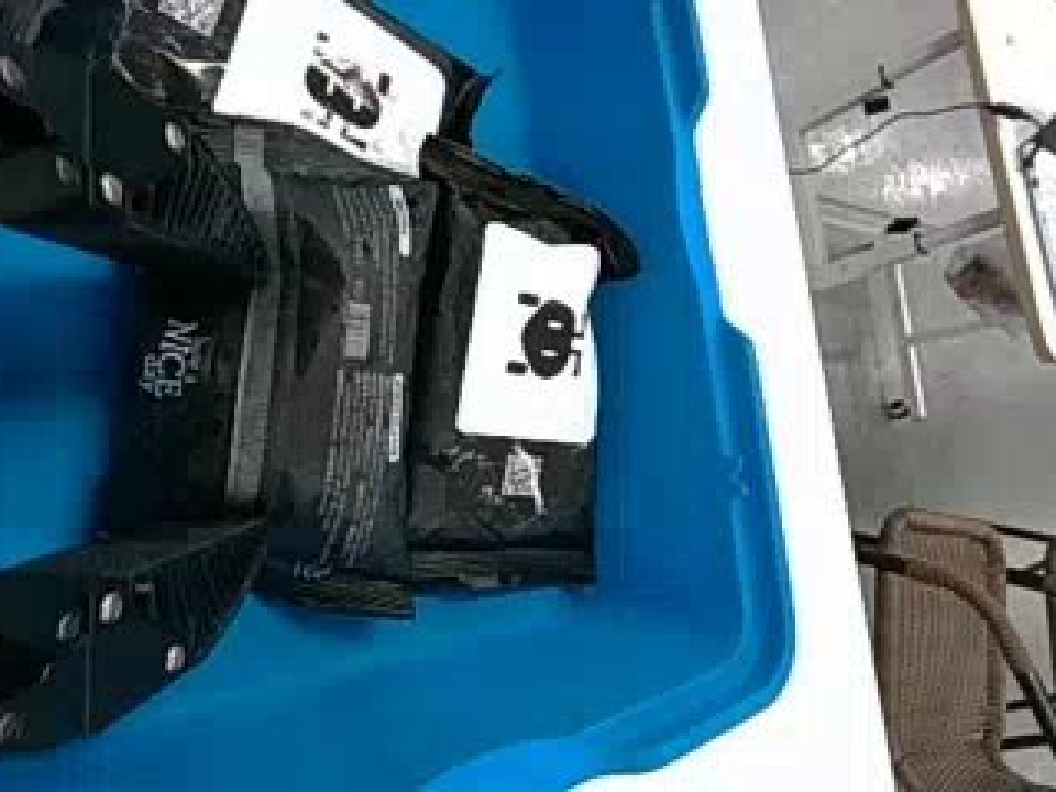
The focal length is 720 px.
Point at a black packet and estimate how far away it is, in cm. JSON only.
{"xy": [503, 430], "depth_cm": 23.8}
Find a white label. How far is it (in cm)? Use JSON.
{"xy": [532, 361], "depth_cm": 24.2}
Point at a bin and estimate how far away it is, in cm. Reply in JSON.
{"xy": [542, 688], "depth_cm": 21.9}
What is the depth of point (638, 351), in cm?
26.8
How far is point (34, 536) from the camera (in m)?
0.185
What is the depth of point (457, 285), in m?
0.222
